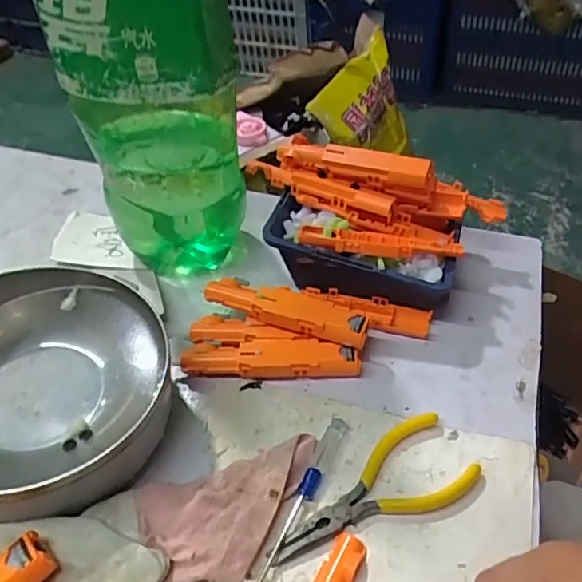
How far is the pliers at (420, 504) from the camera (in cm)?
32.3
